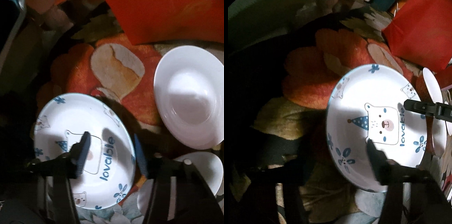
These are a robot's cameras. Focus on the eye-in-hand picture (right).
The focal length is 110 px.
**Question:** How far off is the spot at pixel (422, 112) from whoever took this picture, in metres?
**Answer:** 0.124 metres

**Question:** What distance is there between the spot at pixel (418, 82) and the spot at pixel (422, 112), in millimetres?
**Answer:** 115 millimetres

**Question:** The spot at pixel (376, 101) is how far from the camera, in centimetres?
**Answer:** 15.9 centimetres

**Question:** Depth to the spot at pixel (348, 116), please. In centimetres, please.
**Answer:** 13.9 centimetres

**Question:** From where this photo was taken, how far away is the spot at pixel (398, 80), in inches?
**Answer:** 6.3 inches

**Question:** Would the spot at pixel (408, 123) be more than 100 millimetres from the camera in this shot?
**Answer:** yep

